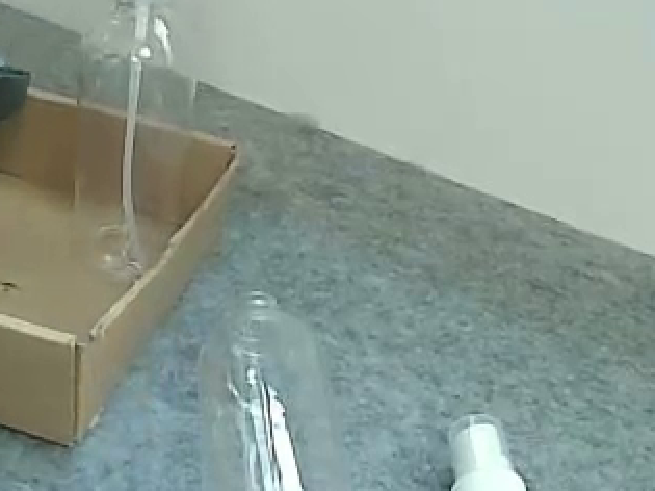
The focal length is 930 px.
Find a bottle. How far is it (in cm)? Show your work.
Location: (134, 100)
Opposite edges: (80, 71), (182, 73)
Apparent span = √((182 - 80)² + (73 - 71)²) = 102 px
Real span ≈ 3.5 cm
Depth = focal length · real span / apparent span = 930 · 3.5 / 102 = 31.9 cm
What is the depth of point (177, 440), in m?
0.297
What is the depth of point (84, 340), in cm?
26.0
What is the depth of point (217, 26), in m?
0.502
